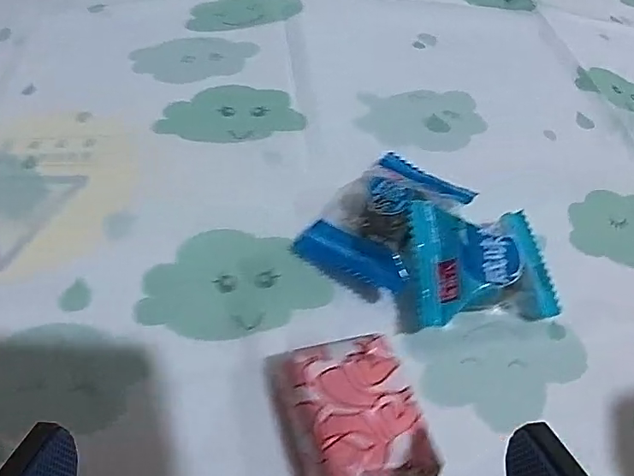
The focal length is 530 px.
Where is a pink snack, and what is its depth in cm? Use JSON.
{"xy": [358, 431], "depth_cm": 13.4}
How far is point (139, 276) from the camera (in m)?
0.186
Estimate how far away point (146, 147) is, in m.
0.222
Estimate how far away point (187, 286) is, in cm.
18.5
